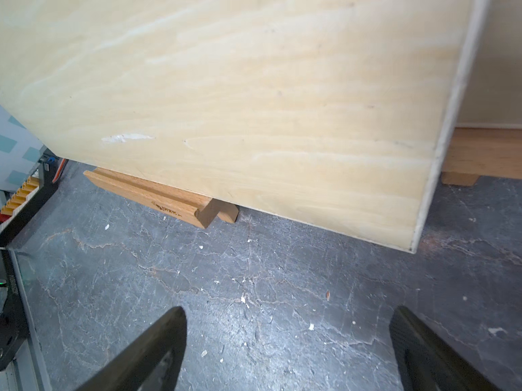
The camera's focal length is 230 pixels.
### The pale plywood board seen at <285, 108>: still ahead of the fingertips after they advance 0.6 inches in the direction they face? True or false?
True

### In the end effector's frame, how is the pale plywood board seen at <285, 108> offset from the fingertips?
Left: 0.1 inches; up: 3.0 inches; forward: 1.1 inches

